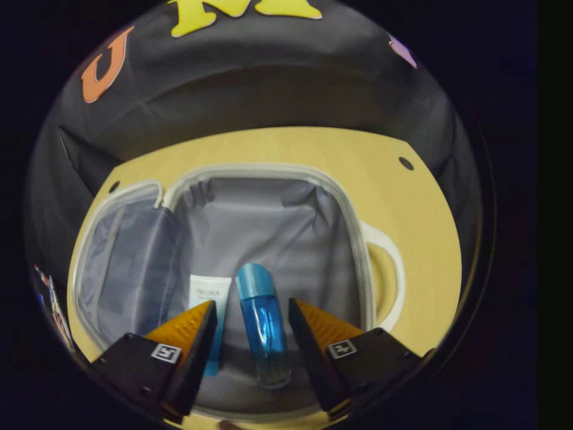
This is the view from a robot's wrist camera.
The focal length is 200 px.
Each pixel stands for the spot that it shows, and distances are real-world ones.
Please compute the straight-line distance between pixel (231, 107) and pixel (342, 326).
about 60.6 cm
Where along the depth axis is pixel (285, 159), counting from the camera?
about 39.8 cm
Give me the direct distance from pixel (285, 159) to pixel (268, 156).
about 4.0 cm
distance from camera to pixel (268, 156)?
about 40.8 cm
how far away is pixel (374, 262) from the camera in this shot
about 25.8 cm
